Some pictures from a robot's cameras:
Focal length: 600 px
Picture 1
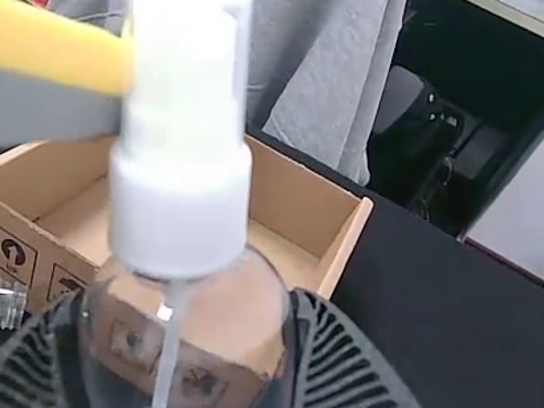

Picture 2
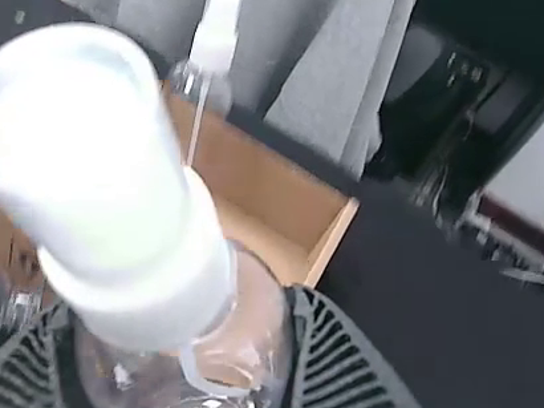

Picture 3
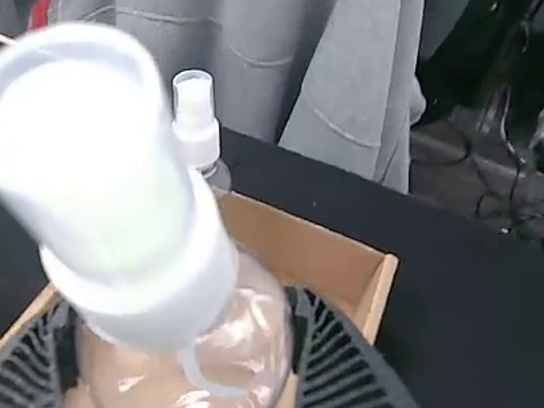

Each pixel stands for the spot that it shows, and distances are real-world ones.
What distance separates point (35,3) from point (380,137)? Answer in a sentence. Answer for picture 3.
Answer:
Point (35,3) and point (380,137) are 40.8 cm apart.
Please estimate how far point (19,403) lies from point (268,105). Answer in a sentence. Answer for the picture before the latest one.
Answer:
The distance of point (19,403) from point (268,105) is about 61.7 cm.
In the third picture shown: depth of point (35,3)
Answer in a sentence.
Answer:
From where the picture was taken, point (35,3) is about 65.7 cm away.
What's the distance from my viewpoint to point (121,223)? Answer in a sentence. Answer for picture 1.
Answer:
Point (121,223) is at a depth of 8.9 cm.
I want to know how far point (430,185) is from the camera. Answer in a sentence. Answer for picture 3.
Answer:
The range from the camera to point (430,185) is 136.2 cm.
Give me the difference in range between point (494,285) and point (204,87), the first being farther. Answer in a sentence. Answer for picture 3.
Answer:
Behind point (204,87), at a greater camera distance, sits point (494,285), by 12.6 cm.
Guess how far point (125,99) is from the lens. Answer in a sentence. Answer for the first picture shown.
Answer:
Relative to the camera, point (125,99) sits at a depth of 8.3 cm.
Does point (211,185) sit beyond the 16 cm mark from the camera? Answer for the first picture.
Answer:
no
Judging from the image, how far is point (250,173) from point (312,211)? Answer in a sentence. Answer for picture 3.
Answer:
A string stretched from point (250,173) to point (312,211) would measure 5.3 cm.
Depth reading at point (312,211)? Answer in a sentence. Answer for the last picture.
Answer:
The scene depth at point (312,211) is 41.1 cm.
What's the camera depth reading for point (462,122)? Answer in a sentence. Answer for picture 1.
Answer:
Point (462,122) appears at a camera distance of 148.7 cm.
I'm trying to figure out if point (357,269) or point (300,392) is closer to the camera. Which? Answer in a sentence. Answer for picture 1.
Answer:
Looking at point (357,269) and point (300,392), what sits nearer the lens is point (300,392).
